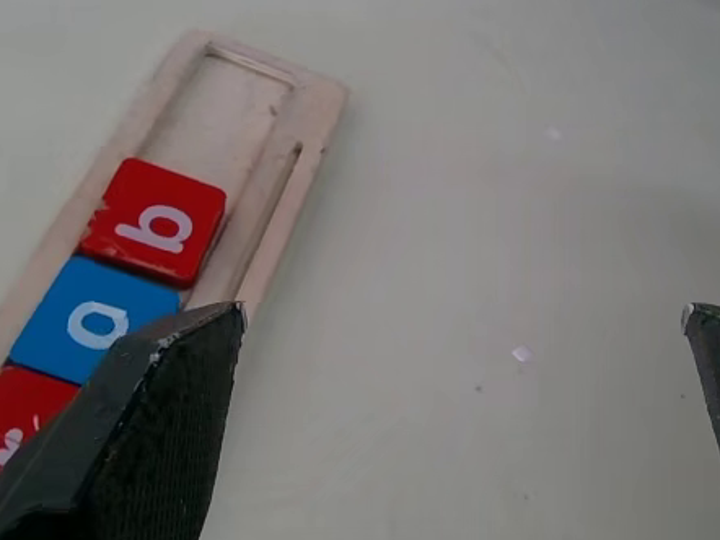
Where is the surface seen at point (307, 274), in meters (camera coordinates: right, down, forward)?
(-0.015, 0.001, 0.190)

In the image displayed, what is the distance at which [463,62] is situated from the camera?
24.4cm

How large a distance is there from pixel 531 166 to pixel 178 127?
0.120 metres

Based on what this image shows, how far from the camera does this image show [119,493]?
0.063 metres

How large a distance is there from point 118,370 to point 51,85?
6.07 inches

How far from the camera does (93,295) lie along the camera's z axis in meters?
0.170

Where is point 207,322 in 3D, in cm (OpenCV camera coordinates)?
(-2.0, 0.7, 8.8)

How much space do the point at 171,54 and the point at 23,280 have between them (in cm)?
8.7

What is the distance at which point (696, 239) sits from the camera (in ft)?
0.757

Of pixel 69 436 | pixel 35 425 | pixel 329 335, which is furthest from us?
pixel 329 335

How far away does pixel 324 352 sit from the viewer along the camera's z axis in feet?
0.592

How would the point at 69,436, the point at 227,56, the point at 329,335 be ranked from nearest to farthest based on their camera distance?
the point at 69,436 < the point at 329,335 < the point at 227,56

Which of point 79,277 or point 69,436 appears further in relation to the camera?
point 79,277

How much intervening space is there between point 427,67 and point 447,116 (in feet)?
0.074

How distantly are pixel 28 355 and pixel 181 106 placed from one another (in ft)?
0.292

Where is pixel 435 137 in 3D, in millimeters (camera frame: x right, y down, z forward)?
(27, -46, 224)

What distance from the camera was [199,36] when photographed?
217 millimetres

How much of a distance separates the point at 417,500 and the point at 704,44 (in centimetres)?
25.2

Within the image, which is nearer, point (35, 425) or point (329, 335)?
point (35, 425)

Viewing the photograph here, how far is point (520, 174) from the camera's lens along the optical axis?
8.87 inches

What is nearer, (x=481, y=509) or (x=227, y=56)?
(x=481, y=509)

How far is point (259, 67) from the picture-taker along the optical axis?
0.218 metres

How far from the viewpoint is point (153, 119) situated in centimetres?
20.0
